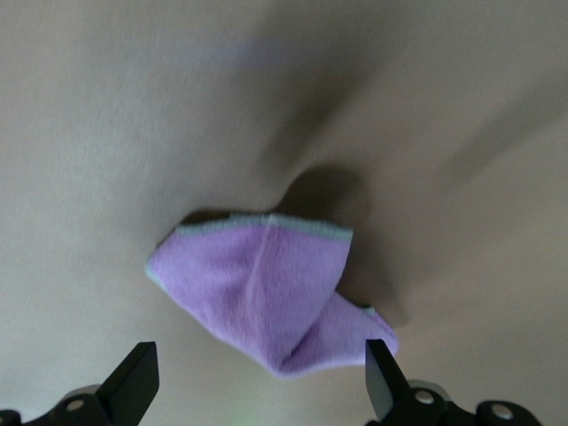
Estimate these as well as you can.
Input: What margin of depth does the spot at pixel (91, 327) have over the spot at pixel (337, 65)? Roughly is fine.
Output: 15 cm, approximately.
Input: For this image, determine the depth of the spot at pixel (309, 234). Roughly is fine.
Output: It's 18 cm away.
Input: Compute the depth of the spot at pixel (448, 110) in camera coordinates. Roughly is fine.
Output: 16 cm, roughly.
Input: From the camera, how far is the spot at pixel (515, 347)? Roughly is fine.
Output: It's roughly 29 cm from the lens.
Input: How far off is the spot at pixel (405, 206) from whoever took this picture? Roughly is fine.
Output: Roughly 20 cm.
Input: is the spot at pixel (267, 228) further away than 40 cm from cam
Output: nope
